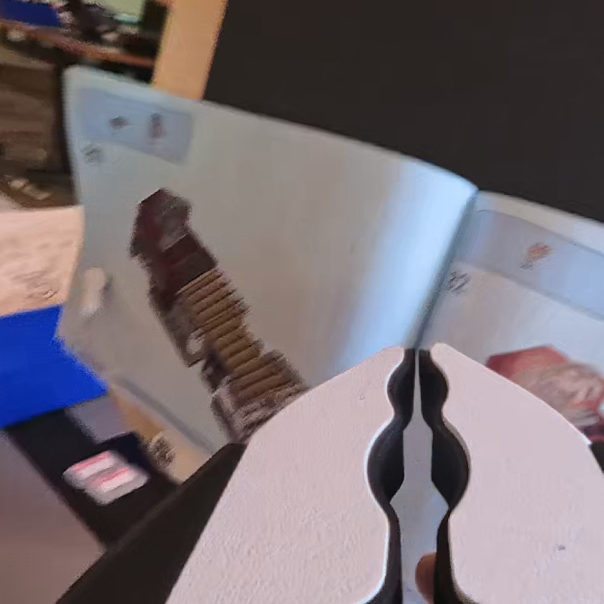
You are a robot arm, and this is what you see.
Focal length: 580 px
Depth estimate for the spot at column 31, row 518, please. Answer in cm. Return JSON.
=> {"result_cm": 41.4}
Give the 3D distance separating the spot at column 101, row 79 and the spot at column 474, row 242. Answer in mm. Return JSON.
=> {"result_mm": 173}
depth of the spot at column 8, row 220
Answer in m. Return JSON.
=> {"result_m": 0.654}
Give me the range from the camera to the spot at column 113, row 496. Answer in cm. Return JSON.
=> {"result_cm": 43.7}
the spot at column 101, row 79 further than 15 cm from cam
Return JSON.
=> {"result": true}
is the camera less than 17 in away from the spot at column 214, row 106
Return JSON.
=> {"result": true}
